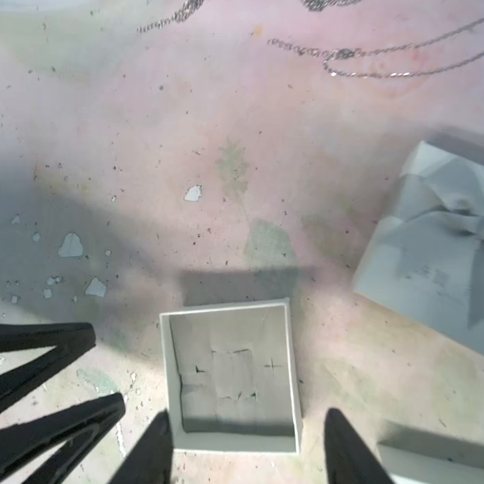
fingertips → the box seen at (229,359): 10 centimetres.
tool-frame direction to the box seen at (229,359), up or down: Down.
